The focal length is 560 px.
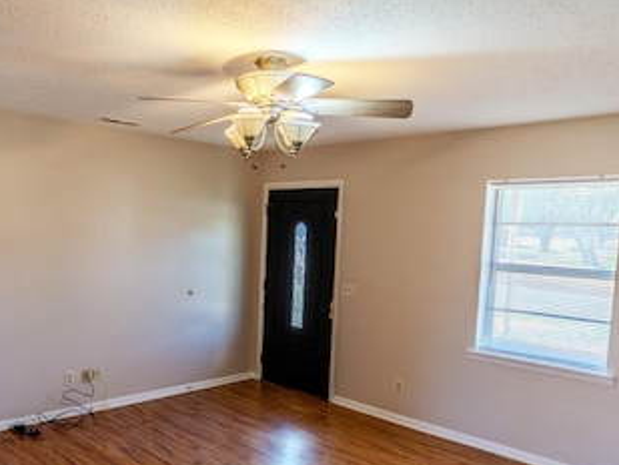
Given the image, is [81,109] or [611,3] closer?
[611,3]

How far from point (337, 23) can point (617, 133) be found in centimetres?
248

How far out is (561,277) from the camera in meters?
4.20

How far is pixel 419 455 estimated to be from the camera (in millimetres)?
4129

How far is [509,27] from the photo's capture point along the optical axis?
2.38 metres

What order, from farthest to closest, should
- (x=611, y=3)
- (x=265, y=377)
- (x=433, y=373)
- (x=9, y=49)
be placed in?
(x=265, y=377) > (x=433, y=373) > (x=9, y=49) > (x=611, y=3)

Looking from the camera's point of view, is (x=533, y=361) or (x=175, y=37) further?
(x=533, y=361)

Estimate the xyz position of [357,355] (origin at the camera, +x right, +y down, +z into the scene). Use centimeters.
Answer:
(41, 114, 512)

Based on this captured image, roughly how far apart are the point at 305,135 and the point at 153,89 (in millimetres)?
1092

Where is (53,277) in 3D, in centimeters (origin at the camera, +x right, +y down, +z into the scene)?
(-209, 37, 427)

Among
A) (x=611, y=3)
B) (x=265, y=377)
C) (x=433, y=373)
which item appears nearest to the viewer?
(x=611, y=3)

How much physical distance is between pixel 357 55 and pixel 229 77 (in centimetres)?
74

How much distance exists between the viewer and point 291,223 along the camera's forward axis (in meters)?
5.70

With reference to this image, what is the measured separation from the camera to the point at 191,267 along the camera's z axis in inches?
210

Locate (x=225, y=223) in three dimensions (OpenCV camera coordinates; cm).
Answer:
(-89, -8, 564)

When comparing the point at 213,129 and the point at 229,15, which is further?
the point at 213,129

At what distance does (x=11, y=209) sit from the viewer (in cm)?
400

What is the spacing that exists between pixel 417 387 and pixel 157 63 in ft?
10.9

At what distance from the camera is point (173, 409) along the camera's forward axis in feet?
15.6

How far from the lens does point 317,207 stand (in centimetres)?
550

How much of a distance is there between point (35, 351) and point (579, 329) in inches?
160

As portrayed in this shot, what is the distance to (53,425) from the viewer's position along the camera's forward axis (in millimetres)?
4135

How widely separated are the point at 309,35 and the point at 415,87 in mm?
1026
